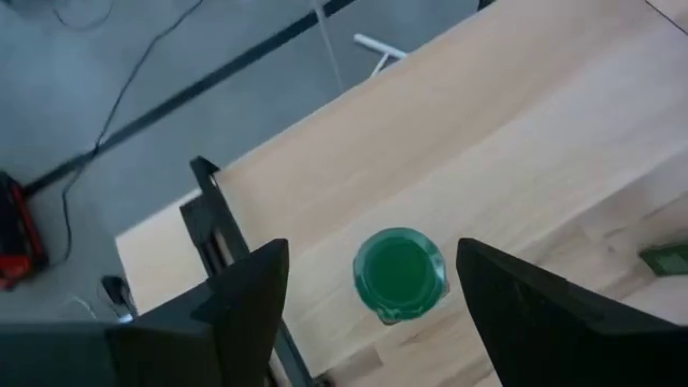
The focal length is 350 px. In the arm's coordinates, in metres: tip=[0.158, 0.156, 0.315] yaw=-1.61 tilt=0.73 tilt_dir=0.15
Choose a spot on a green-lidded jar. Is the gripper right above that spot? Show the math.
Green-lidded jar: pixel (398, 273)
Where the gripper would land: (389, 281)
Gap right in the image: about 0.005 m
Gap up in the image: about 0.003 m
Image right, in the arm's axes = (cos(yaw), sin(yaw)) = (cos(-1.61), sin(-1.61)) = (-0.039, -0.999)
Image up, in the arm's axes = (-sin(yaw), cos(yaw)) = (0.999, -0.039)
Move = gap right * image right + gap up * image up = 0.005 * (-0.039, -0.999) + 0.003 * (0.999, -0.039) = (0.003, -0.005) m
Goal = tip + move = (0.158, 0.156) + (0.003, -0.005) = (0.161, 0.151) m
Length of the move = sqrt(0.003^2 + (-0.005)^2) = 0.006 m
Lined up (within 0.02 m)? 0.006 < 0.02, so yes
